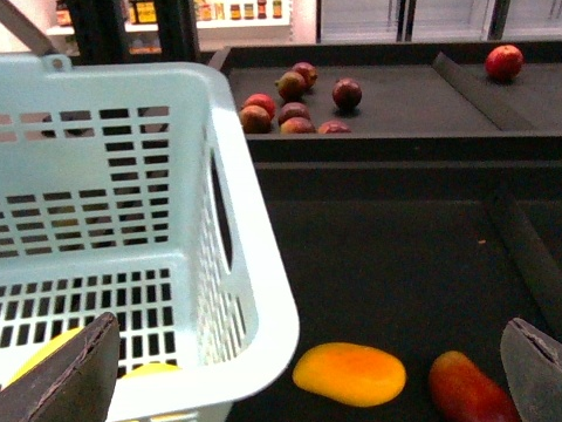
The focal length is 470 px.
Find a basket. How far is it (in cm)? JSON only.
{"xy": [69, 194], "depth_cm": 40.4}
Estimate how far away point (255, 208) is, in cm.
25.2
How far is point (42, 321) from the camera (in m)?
0.399
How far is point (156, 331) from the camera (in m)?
0.394
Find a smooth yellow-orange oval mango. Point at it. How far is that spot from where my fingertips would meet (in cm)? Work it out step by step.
Where the fingertips would meet: at (308, 333), depth ≈ 10.0 cm
Smooth yellow-orange oval mango: at (354, 374), depth ≈ 47.6 cm
Ahead = object depth − fingertip depth = 47.6 − 10.0 = 37.6 cm
Right of the fingertips ≈ 7.6 cm
Down from the fingertips ≈ 12.7 cm
Total distance = √(ahead² + right² + down²) = √(37.6² + 7.6² + 12.7²) = 40.4 cm
